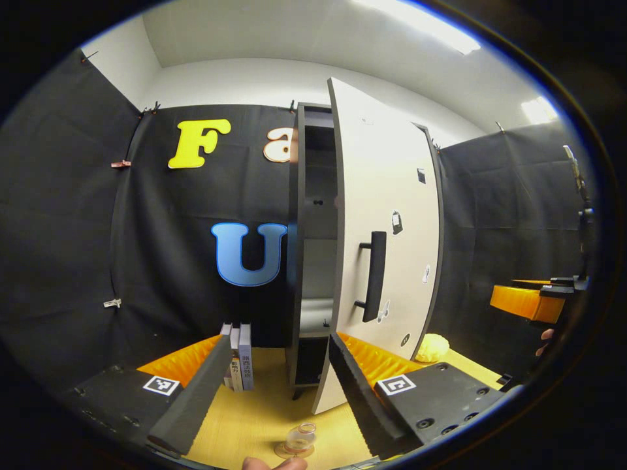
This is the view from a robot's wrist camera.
which is deeper the spot at (326, 236) or the spot at (168, 378)
Answer in a sentence.
Checking the spot at (326, 236) against the spot at (168, 378), the farther from the camera turns out to be the spot at (326, 236).

Which is further off, the spot at (432, 362) or the tall dark cabinet at (299, 261)? Answer in a sentence.
Comparing the spot at (432, 362) with the tall dark cabinet at (299, 261), the object at greater depth is the spot at (432, 362).

What depth does the camera see the spot at (140, 314) at? Answer in a sentence.
The z-distance from the camera to the spot at (140, 314) is 661 mm.

Which is more close to camera, the spot at (294, 346) or the spot at (231, 260)? Answer in a sentence.
The nearer to the camera, of the spot at (294, 346) and the spot at (231, 260), is the spot at (294, 346).

What depth does the camera see the spot at (138, 357) at? Tell me briefly.
The camera depth at the spot at (138, 357) is 590 mm.

Calculate the distance from the spot at (231, 260) to the tall dark cabinet at (299, 261). Answer in a sentence.
From the spot at (231, 260) to the tall dark cabinet at (299, 261) it is 506 mm.

